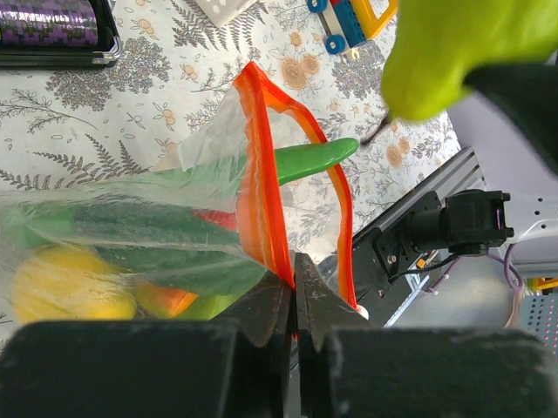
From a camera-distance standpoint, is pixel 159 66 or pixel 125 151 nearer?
pixel 125 151

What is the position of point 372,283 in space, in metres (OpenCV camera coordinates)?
(0.132, 0.104, 0.518)

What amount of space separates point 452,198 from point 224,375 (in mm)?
528

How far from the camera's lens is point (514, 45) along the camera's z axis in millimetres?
134

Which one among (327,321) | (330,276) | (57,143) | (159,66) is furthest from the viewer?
(330,276)

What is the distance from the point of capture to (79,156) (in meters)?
0.334

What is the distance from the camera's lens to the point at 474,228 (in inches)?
18.62

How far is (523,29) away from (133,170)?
0.323 metres

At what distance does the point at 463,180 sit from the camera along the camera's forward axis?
2.407ft

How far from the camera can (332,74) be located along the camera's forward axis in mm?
552

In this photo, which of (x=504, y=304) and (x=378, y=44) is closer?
(x=378, y=44)

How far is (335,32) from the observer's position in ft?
1.803

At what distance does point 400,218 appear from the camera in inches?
22.81

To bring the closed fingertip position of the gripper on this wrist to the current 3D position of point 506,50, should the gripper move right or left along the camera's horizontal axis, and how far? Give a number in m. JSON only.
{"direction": "right", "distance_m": 0.079}

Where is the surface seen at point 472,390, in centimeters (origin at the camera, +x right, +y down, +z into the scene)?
(1.6, 1.5, 3.0)

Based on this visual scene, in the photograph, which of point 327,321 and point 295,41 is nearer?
point 327,321

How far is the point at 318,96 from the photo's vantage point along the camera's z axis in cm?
52.7

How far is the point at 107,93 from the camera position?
0.357 m

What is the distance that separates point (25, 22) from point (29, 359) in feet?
1.119

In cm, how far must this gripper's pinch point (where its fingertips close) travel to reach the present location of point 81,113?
28.4

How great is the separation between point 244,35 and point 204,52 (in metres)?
0.068

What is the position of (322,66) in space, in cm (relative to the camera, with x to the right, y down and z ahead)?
(6.3, -20.7, 54.3)

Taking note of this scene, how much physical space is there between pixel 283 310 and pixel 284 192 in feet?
1.205

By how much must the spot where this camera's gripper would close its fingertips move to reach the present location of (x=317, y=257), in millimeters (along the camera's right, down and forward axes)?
(44, 41, 325)

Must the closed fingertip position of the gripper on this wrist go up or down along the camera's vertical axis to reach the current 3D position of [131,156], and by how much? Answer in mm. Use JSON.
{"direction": "up", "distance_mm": 70}

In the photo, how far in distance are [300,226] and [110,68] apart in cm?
26.4

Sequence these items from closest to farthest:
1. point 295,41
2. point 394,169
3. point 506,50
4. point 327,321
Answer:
point 327,321
point 506,50
point 295,41
point 394,169
